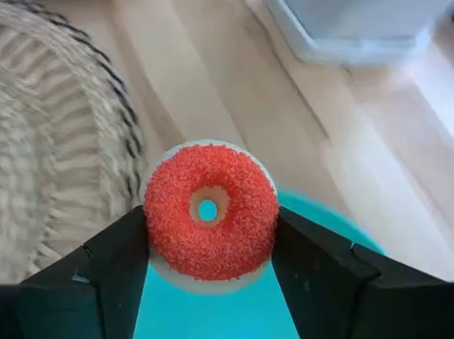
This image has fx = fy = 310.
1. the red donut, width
4.1 centimetres
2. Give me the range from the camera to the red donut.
9.1 centimetres
